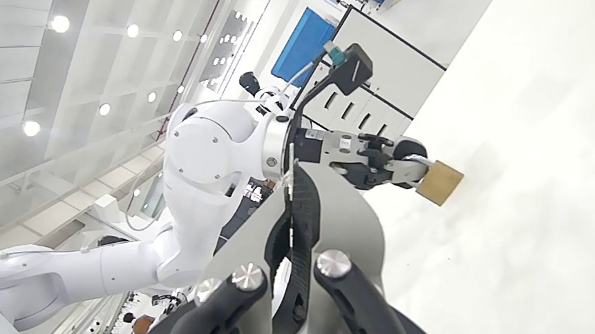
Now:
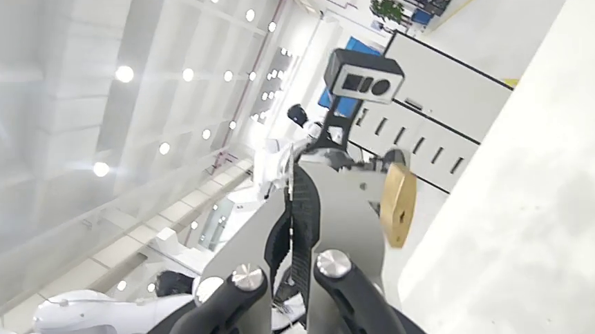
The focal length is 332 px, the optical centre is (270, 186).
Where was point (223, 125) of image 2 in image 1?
[170, 88]
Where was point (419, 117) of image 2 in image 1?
[367, 94]
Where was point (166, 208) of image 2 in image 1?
[105, 174]
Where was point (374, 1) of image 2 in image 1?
out of view
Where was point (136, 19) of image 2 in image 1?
out of view
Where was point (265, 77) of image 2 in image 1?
[217, 41]
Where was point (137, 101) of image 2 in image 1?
[74, 55]
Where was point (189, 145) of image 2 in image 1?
[133, 107]
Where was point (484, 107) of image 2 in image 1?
[421, 88]
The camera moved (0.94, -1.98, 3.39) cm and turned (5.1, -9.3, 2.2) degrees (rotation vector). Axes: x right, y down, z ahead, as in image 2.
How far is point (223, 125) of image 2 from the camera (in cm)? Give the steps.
In image 1: (170, 88)
Lens distortion: small
Without the rotation = (170, 88) rotated by (-5.1, 9.3, -2.2) degrees = (225, 125)
Disparity in x = 225 - 223 = 2 px, too small to triangulate
Estimated depth ≈ 667.5 cm
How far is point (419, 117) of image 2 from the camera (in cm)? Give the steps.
In image 1: (367, 94)
Lens distortion: small
Without the rotation = (367, 94) rotated by (-5.1, 9.3, -2.2) degrees = (423, 116)
Disparity in x = 423 - 419 = 4 px, too small to triangulate
Estimated depth ≈ 198.1 cm
